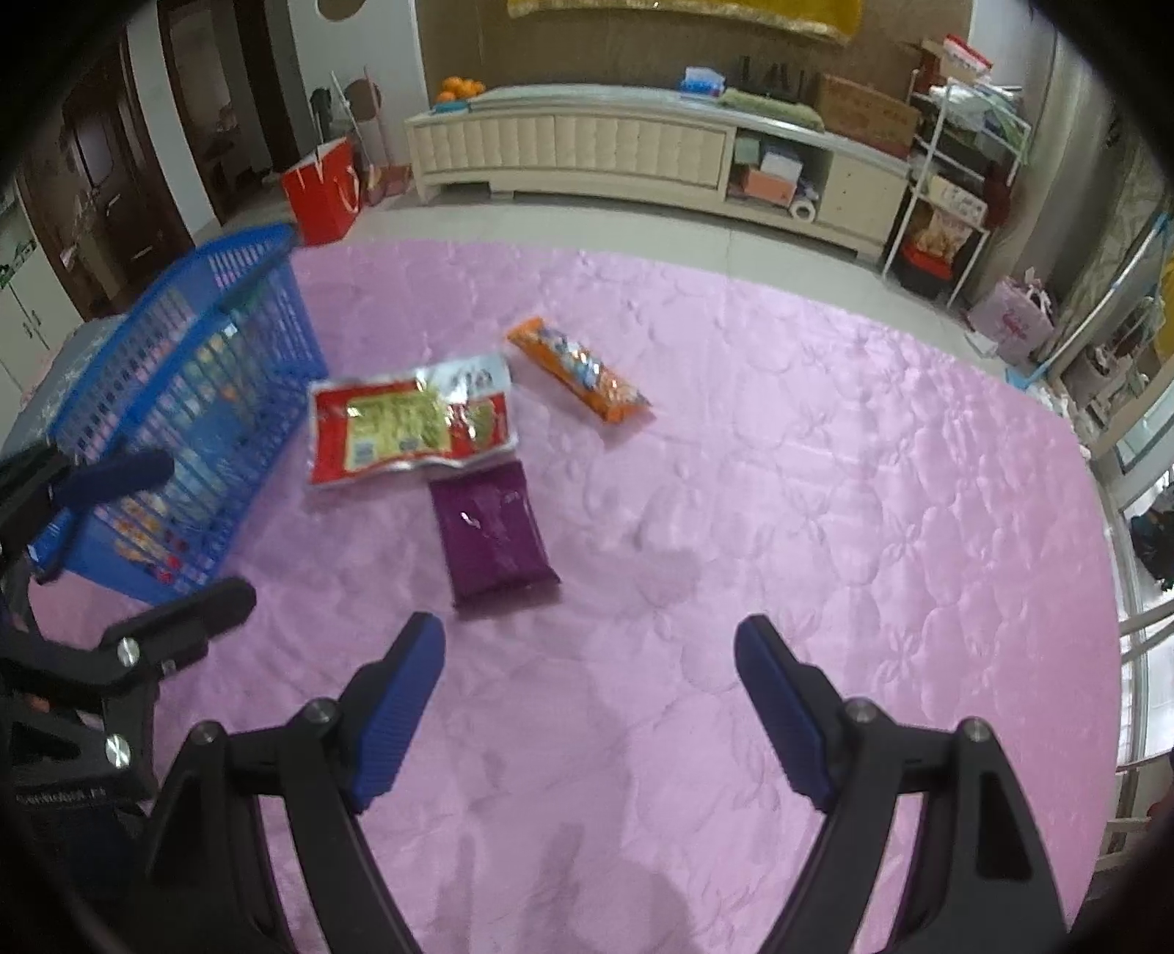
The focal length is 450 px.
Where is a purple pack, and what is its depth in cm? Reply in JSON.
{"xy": [492, 536], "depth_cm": 22.5}
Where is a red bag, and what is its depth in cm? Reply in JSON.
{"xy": [323, 191], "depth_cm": 109.7}
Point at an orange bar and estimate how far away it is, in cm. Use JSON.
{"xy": [580, 371], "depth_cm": 26.2}
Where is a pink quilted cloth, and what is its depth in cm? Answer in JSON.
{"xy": [808, 478], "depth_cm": 25.1}
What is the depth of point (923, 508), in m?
0.239
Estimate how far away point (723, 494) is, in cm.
24.7
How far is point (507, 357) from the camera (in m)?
0.302
